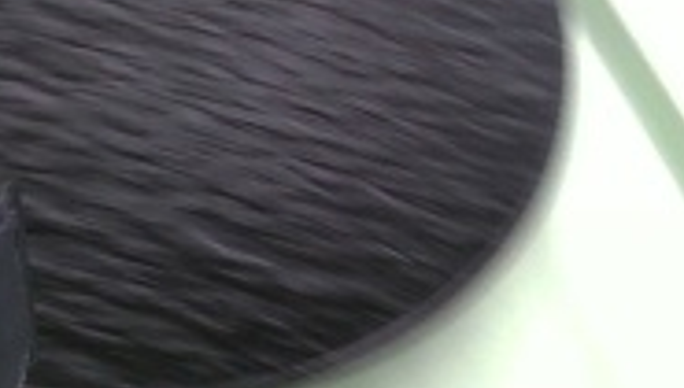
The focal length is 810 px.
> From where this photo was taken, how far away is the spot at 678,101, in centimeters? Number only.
22.3
